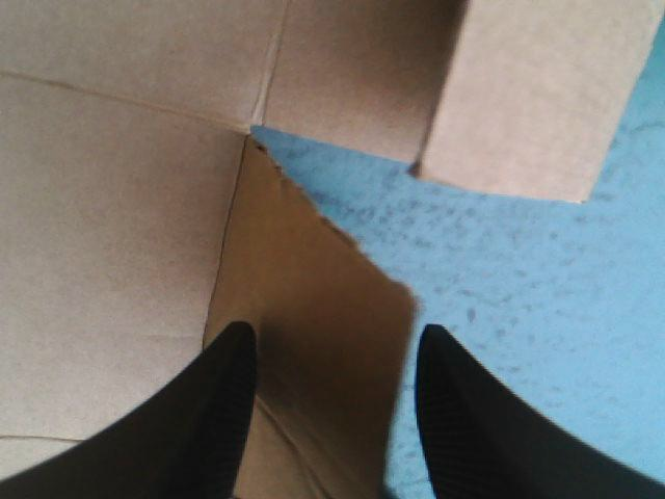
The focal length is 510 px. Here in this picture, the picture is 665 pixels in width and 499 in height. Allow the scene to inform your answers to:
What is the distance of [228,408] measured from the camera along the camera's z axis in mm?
94

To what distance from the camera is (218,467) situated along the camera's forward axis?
0.290 ft

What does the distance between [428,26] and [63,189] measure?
110 millimetres

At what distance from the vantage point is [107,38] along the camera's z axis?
0.126m

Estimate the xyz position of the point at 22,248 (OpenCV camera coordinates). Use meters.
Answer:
(-0.081, 0.006, 0.135)

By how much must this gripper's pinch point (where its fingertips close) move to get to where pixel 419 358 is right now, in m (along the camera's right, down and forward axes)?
(0.019, -0.002, -0.006)

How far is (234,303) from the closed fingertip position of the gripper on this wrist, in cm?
3.4

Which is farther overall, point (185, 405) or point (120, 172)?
point (120, 172)

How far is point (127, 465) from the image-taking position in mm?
65

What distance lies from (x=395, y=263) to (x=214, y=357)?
87 millimetres

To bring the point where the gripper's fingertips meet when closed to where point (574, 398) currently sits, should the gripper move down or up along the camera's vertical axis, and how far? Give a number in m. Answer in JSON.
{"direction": "down", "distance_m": 0.042}

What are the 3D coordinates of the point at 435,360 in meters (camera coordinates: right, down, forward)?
(0.021, 0.027, 0.103)

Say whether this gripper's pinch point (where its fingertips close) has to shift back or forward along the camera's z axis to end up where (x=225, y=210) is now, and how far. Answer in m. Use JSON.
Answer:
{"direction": "forward", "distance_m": 0.026}

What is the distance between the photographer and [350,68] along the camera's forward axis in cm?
14.7

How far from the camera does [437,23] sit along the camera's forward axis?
0.151 meters

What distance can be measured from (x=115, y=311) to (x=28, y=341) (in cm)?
2.4

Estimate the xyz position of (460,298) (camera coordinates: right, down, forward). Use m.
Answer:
(0.047, 0.027, 0.186)

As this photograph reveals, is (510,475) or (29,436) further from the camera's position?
(29,436)

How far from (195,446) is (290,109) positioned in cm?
9.6

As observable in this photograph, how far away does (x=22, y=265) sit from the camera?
0.448 ft

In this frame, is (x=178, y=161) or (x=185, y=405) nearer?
(x=185, y=405)

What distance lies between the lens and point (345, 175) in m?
0.157

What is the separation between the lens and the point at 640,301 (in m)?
0.211

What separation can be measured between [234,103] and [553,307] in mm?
144

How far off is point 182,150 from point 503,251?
0.115 meters
